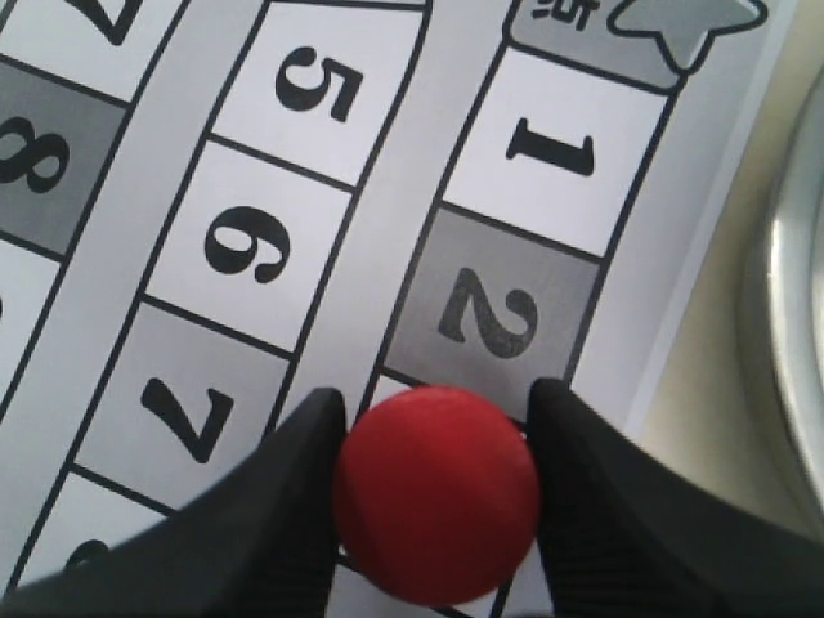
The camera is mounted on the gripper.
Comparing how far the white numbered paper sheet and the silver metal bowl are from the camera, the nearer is the silver metal bowl.
